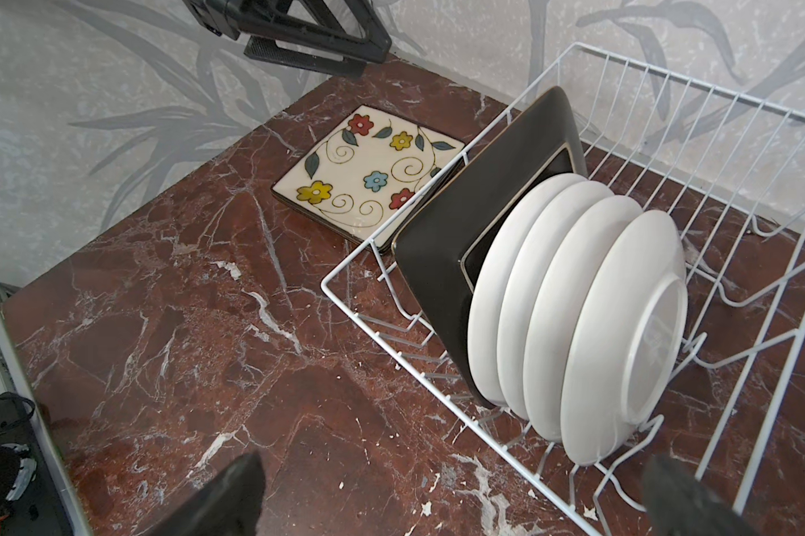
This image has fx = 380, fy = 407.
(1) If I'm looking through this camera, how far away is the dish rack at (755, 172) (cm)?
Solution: 49.0cm
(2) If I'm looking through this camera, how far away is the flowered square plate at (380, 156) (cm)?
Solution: 57.9cm
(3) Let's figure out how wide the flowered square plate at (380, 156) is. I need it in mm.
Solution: 210mm
